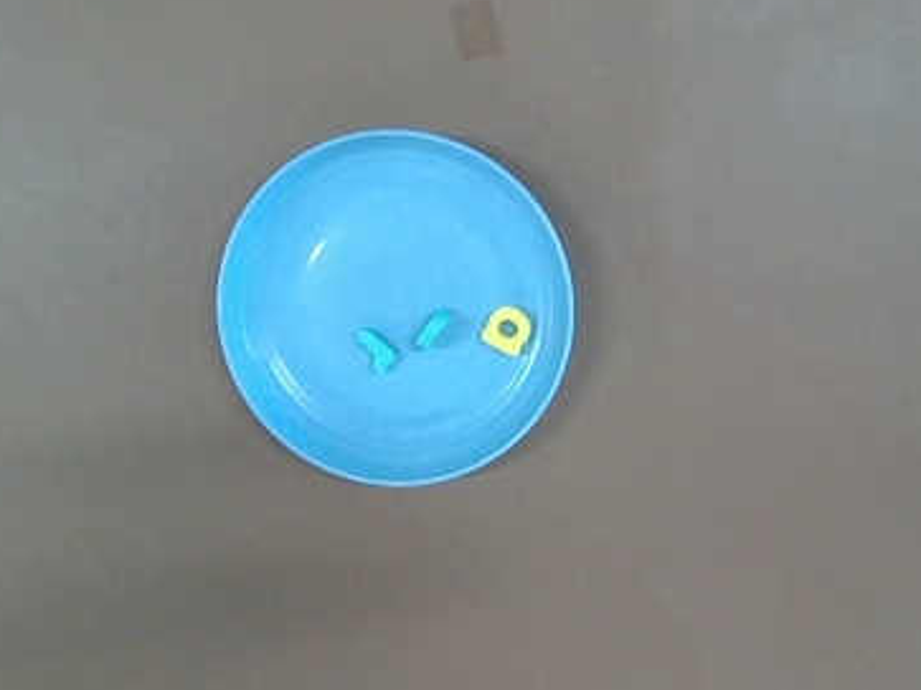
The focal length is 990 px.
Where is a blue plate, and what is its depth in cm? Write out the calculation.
Position in the image: (381, 232)
Opposite edges: (269, 182), (522, 434)
Apparent size = sqrt((522 - 269)^2 + (434 - 182)^2) = 357 px
Real size: about 19.7 cm
Depth = focal length * real size / apparent size = 990 * 19.7 / 357 = 54.6 cm
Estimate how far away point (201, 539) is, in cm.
59.5
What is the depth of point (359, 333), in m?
0.56
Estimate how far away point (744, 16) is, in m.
0.54
